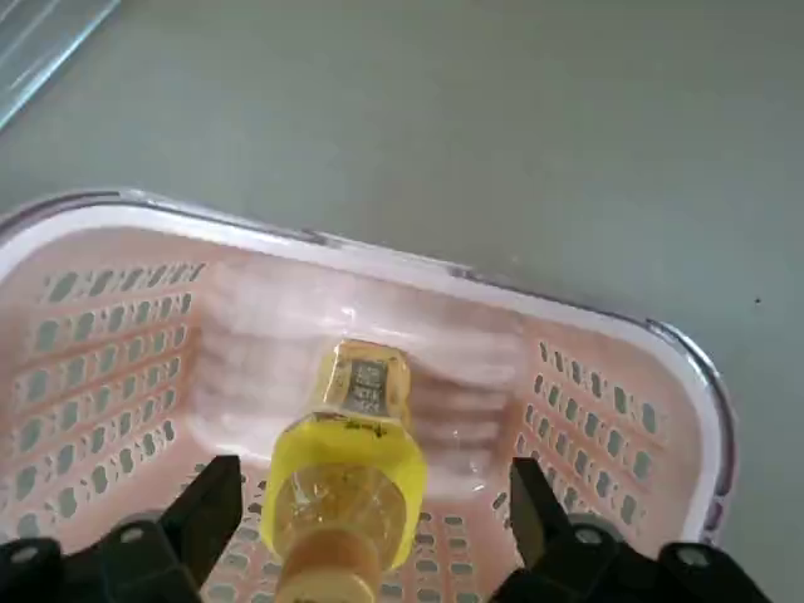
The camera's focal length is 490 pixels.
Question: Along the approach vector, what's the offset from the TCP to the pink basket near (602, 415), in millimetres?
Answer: 96 millimetres.

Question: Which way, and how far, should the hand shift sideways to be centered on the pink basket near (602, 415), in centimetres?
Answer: Right 11 centimetres.

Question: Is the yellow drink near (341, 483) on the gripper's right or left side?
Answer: Left.

